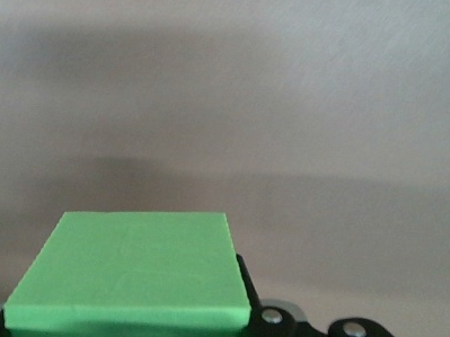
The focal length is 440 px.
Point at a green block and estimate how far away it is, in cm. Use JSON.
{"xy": [128, 296], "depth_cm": 10.8}
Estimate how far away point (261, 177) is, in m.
0.25
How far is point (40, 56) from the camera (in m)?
0.25
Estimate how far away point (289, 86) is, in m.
0.23
